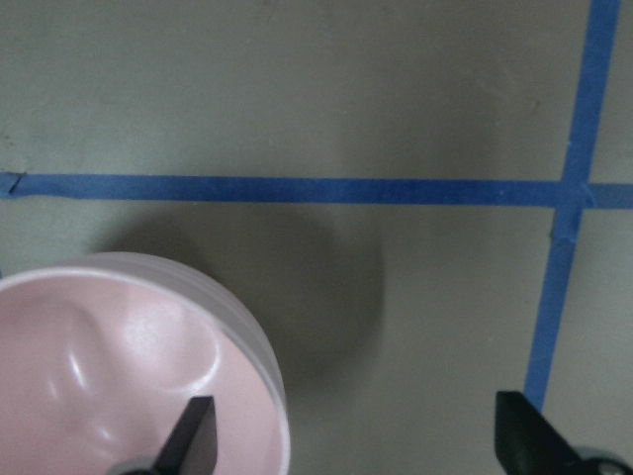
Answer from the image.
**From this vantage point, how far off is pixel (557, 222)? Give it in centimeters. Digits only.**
18

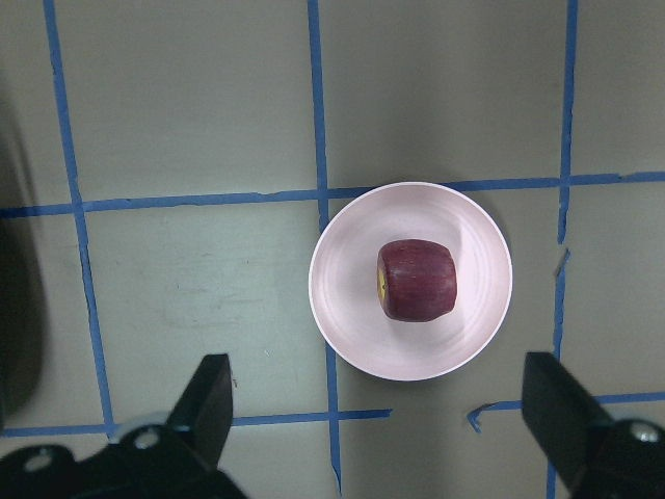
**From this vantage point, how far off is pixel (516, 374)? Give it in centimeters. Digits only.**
52

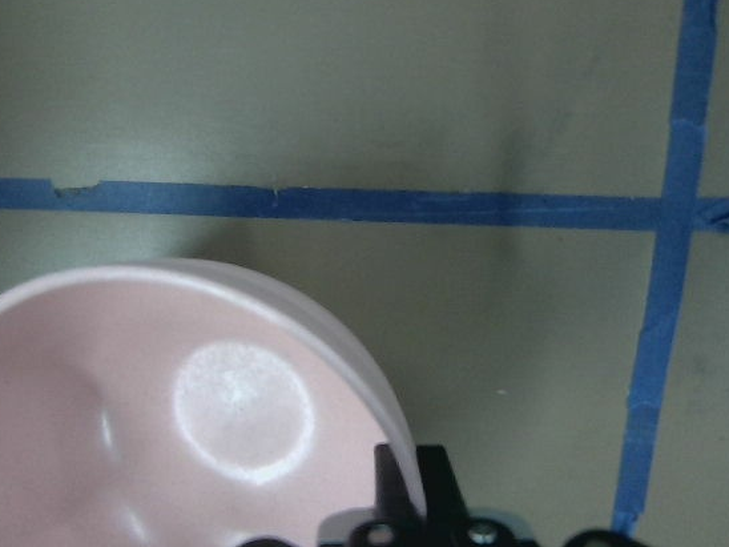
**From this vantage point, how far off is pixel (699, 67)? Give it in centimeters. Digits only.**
17

